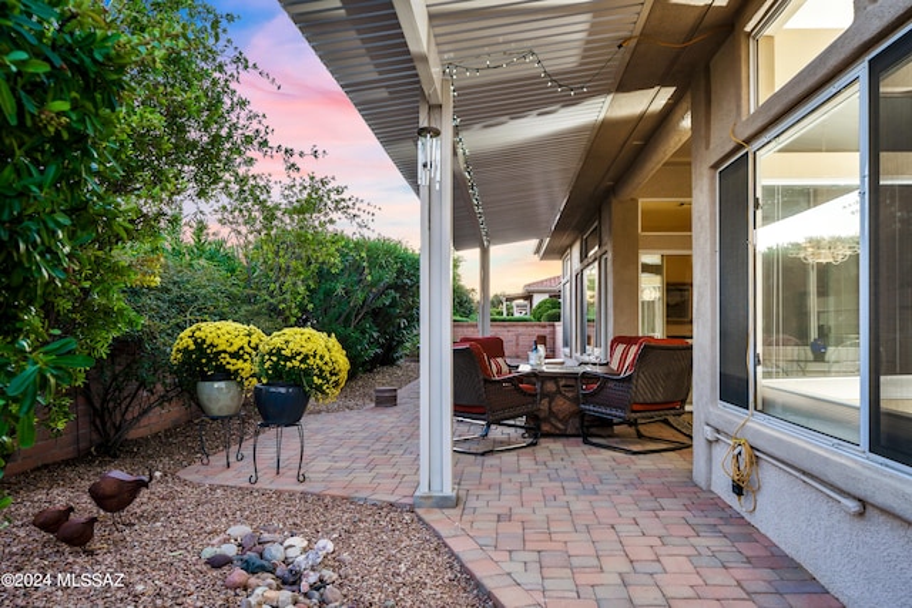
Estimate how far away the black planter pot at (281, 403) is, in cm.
415.2
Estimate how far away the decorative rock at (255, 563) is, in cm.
266.6
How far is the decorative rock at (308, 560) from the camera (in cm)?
272.0
